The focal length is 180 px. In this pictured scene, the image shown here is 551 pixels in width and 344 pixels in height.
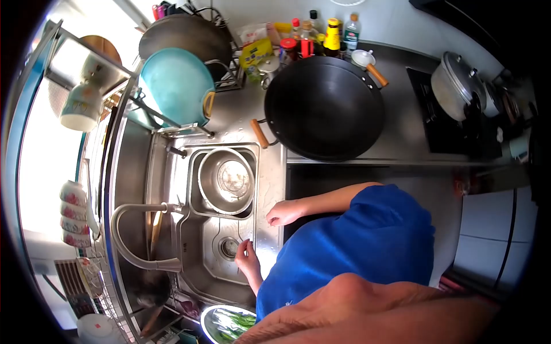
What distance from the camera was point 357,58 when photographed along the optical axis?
1.890 ft

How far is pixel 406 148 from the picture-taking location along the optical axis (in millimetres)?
673

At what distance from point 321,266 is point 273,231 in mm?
399

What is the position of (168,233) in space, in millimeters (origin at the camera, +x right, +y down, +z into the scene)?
(-483, 331, 652)

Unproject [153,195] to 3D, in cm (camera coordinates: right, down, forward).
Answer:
(-53.7, 15.3, 64.1)

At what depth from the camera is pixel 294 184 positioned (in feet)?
2.265

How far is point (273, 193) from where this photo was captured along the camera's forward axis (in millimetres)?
627

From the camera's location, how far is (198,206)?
2.436 ft

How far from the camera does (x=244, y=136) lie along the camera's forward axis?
68.3cm

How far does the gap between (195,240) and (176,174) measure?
0.347m

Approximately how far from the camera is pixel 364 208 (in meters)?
0.251

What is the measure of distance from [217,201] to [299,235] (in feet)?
1.658

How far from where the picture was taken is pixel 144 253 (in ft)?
1.716

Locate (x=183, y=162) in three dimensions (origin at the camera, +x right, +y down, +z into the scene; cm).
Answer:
(-41.8, 0.7, 74.2)

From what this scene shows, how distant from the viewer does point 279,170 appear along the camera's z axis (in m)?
0.636

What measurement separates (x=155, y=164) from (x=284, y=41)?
76.3 centimetres
